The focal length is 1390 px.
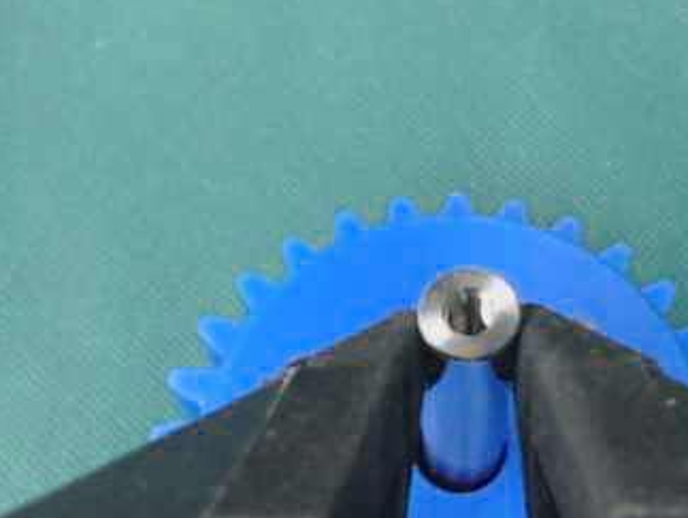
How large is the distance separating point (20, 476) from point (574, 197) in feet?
0.363

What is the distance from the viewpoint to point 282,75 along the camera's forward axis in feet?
0.878

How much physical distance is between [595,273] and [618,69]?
3.06 inches

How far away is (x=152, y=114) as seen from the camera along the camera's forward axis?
0.266 meters

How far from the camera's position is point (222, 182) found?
261 millimetres

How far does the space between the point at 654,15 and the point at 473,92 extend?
0.039 meters

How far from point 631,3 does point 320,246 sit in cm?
7.8

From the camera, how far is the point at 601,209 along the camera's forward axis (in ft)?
0.834

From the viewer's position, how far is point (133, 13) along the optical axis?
274 millimetres

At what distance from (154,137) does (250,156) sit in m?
0.019

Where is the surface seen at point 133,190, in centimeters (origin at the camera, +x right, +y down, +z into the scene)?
(-3.9, -1.3, 26.1)

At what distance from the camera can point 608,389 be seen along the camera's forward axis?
113mm

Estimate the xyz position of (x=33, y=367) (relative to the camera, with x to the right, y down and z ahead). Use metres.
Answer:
(-0.055, 0.019, 0.250)

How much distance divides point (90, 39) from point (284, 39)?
0.037 metres

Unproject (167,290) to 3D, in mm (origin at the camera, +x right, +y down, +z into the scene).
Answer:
(-32, 6, 254)

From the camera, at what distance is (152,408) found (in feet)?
0.808

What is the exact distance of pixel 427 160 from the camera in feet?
0.852

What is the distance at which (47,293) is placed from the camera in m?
0.255
